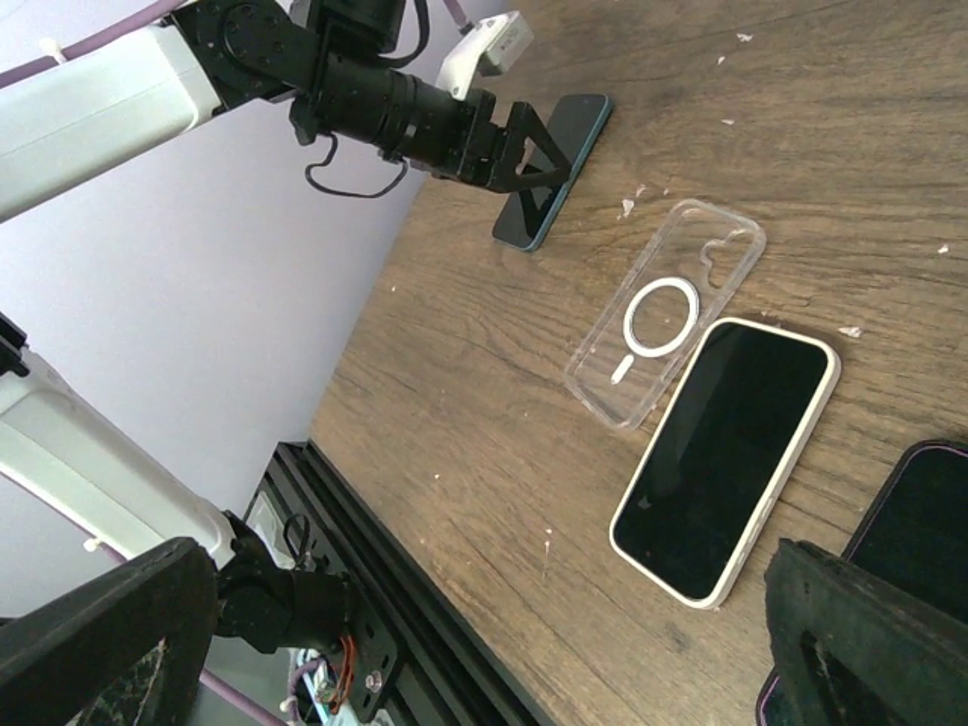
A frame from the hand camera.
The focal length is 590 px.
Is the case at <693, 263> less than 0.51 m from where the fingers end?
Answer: Yes
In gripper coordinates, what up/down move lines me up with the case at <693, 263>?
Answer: Down 0.032 m
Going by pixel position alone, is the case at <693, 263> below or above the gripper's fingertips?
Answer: Above
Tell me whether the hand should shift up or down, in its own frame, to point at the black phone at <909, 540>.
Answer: Down
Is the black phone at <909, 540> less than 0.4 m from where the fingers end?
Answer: Yes
